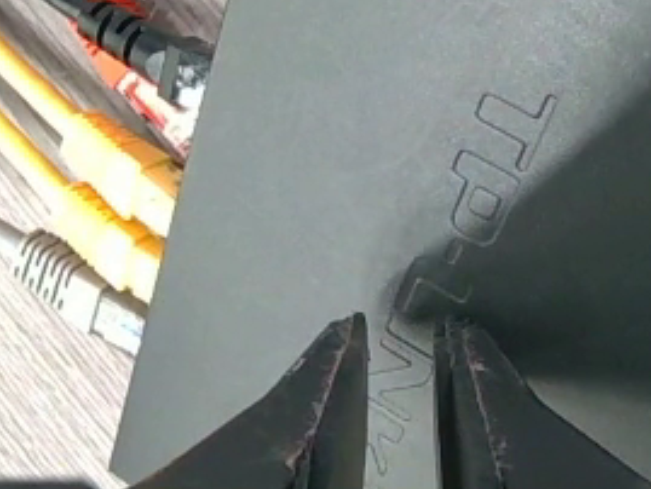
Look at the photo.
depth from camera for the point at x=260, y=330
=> Roughly 6.7 in.
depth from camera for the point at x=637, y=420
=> Roughly 5.4 in.
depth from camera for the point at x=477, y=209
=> Roughly 5.5 in.
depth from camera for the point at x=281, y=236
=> Roughly 6.3 in.
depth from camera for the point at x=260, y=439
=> Roughly 3.8 in.
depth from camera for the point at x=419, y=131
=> Roughly 5.5 in.
